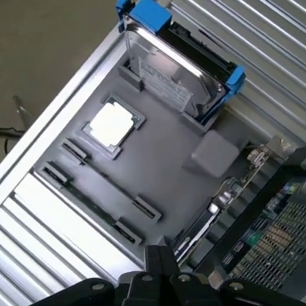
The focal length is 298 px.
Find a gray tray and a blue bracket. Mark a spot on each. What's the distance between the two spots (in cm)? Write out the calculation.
Gray tray: at (174, 164), depth ≈ 36.1 cm
Blue bracket: at (150, 13), depth ≈ 22.4 cm
Difference in the image plane ≈ 12.9 cm
Depth difference = 36.1 - 22.4 = 13.7 cm
Total distance = √(difference in the image plane² + depth difference²) = √(12.9² + 13.7²) = 18.8 cm
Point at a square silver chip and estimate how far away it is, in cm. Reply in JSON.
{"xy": [111, 124], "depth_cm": 35.7}
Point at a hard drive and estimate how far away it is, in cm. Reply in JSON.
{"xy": [169, 84], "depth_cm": 28.4}
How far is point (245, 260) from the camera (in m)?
0.294
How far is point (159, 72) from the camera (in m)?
0.275
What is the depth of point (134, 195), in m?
0.360
